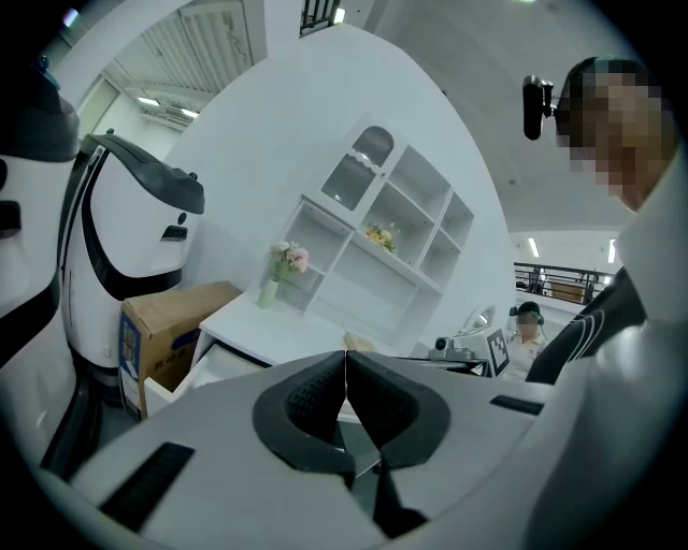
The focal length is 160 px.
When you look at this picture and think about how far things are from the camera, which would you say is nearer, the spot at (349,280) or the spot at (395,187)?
the spot at (395,187)
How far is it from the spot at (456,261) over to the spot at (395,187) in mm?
657 millimeters
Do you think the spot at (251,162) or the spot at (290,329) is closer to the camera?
the spot at (290,329)
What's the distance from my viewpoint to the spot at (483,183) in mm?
1299 millimeters
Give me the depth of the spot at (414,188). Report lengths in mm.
1087 millimeters
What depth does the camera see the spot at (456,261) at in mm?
997 millimeters
